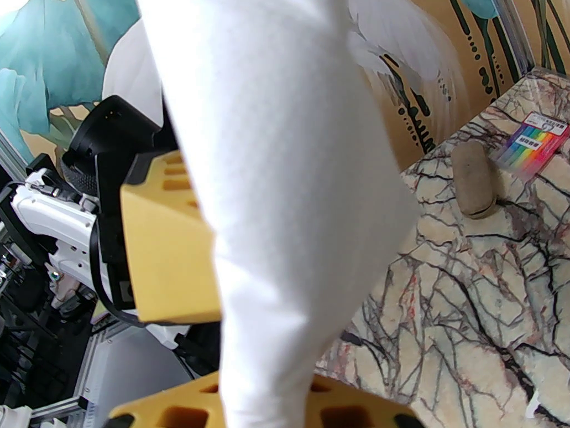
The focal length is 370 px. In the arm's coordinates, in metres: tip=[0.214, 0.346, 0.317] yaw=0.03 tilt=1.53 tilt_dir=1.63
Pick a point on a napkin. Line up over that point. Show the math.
Napkin: pixel (305, 201)
Going straight down, the gripper lands at: (275, 353)
Error right in the picture ≈ 0.036 m
Error up in the picture ≈ -0.014 m (measured parallel to the ground, though from here the point appears above the landing spot)
Picture right, in the arm's axes = (cos(yaw), sin(yaw)) = (cos(0.03), sin(0.03)) = (1.000, 0.030)
Picture up, in the arm's axes = (-sin(yaw), cos(yaw)) = (-0.030, 1.000)
Move = error right × picture right + error up × picture up = 0.036 × (1.000, 0.030) + (-0.014) × (-0.030, 1.000) = (0.036, -0.013) m
Target = tip + move = (0.214, 0.346) + (0.036, -0.013) = (0.250, 0.333) m
Distance to move = √(0.036² + (-0.013)²) = 0.038 m
Lined up already (within 0.02 m)? 0.038 ≥ 0.02, so no
